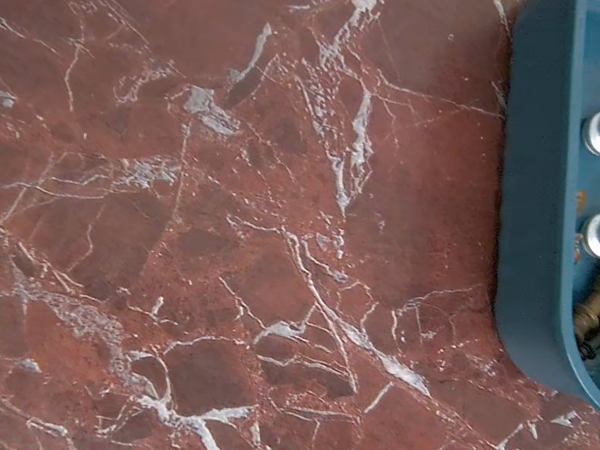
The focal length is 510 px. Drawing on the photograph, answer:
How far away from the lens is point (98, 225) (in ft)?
0.813

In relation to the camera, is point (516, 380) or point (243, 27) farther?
point (516, 380)

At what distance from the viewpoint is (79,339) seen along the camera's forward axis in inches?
9.35

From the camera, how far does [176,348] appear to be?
0.824 feet

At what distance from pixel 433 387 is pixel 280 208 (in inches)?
4.99

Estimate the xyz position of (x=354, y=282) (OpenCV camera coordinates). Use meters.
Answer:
(0.028, 0.030, 0.284)

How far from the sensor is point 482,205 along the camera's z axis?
314mm

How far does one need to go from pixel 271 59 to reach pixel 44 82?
4.67 inches

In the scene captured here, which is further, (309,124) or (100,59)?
(309,124)

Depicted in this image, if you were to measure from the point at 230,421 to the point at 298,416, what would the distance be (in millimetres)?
36

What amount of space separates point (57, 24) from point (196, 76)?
0.241ft

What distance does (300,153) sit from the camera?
285mm

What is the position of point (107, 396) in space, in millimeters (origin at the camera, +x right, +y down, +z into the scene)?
(-95, 79, 238)

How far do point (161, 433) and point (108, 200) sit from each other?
0.370 ft

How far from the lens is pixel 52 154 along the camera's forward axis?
246 mm

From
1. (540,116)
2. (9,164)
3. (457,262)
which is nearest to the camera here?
(9,164)

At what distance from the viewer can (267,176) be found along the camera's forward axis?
0.277 meters

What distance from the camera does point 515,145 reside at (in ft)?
0.993

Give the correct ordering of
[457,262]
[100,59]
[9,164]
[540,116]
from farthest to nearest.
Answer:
[457,262] > [540,116] > [100,59] > [9,164]

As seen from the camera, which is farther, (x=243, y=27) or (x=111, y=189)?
(x=243, y=27)

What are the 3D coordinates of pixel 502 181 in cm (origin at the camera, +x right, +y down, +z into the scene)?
(11.6, -2.3, 32.1)

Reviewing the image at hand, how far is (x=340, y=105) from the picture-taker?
296mm

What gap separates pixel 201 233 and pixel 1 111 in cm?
11.3
